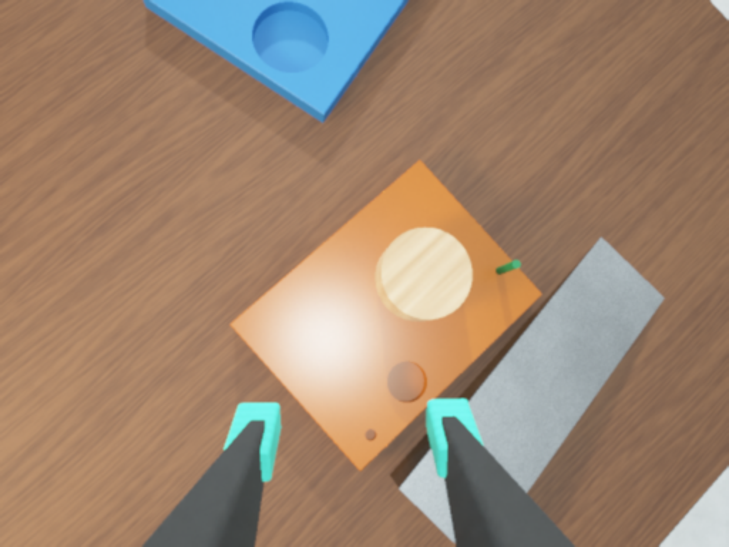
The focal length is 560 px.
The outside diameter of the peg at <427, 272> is 0.05 m.
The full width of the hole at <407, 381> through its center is 0.02 m.
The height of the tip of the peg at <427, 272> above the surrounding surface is 0.02 m.
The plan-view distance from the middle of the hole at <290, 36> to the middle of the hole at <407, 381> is 0.20 m.
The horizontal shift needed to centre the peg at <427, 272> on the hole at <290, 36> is 0.15 m.
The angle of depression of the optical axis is 80 degrees.
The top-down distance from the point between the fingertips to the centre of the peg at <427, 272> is 0.07 m.
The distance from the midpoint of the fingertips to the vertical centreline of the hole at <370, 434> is 0.04 m.
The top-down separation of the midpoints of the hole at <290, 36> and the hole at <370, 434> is 0.22 m.
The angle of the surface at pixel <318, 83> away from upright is 90 degrees.
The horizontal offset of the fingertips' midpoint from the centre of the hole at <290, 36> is 0.19 m.
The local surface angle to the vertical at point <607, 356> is 81 degrees.
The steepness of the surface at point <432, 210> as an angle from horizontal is 0 degrees.
